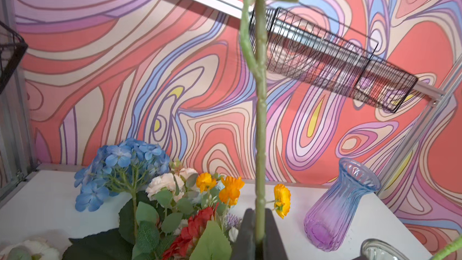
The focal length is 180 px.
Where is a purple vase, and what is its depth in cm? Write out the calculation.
Location: (329, 216)
Opposite edges: (312, 243), (364, 166)
Span in pixels = sqrt((364 - 312)^2 + (243 - 166)^2) = 93 px
Physical span: about 23.4 cm
Depth = focal length * physical span / span in pixels = 180 * 23.4 / 93 = 45.3 cm
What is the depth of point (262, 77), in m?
0.068
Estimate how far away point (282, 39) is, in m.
0.495
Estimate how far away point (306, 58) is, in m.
0.537
